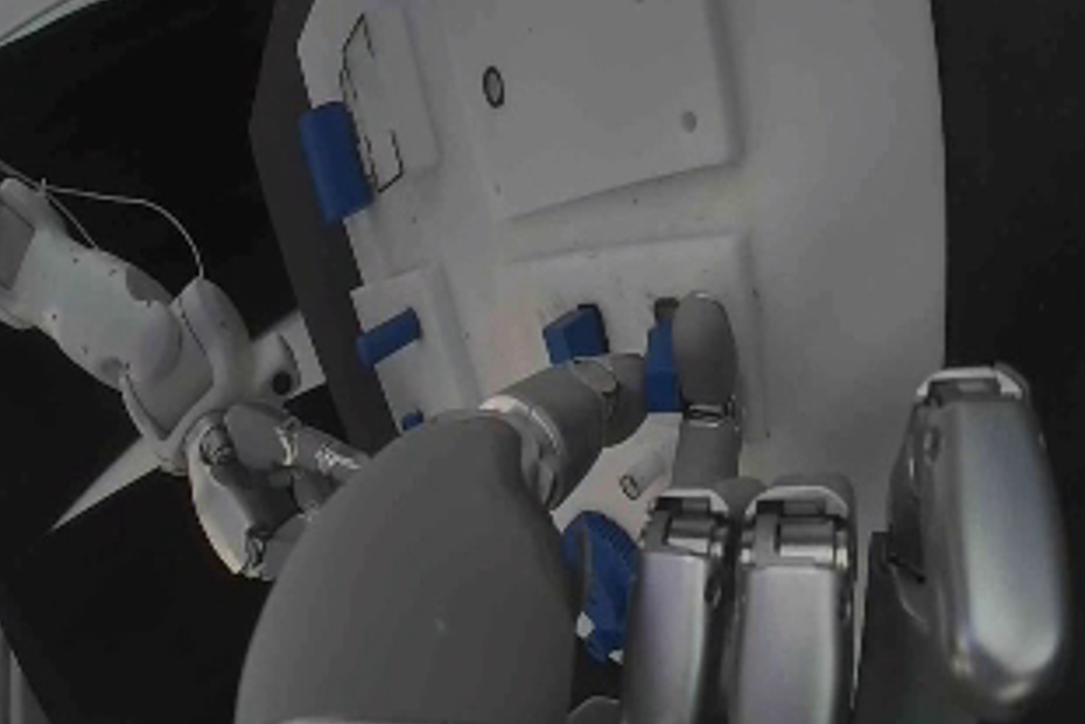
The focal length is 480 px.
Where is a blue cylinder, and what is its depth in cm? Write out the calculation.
Position in the image: (330, 141)
Opposite edges: (319, 106), (349, 214)
Apparent size = sqrt((349 - 319)**2 + (214 - 106)**2) = 112 px
Physical size ~ 5.8 cm
Distance from the camera = focal length * physical size / apparent size = 480 * 5.8 / 112 = 24.9 cm
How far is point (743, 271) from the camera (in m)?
0.118
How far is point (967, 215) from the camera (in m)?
0.083
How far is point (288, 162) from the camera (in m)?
0.404
